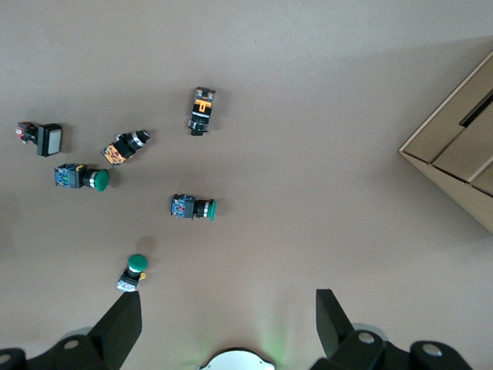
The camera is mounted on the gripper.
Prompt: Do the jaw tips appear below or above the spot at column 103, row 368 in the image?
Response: above

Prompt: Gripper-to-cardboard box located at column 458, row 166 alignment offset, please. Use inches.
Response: right: 12.0, up: 2.3

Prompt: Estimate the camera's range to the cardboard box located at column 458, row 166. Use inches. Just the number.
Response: 16.2

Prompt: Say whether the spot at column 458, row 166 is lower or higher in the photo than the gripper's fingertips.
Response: higher

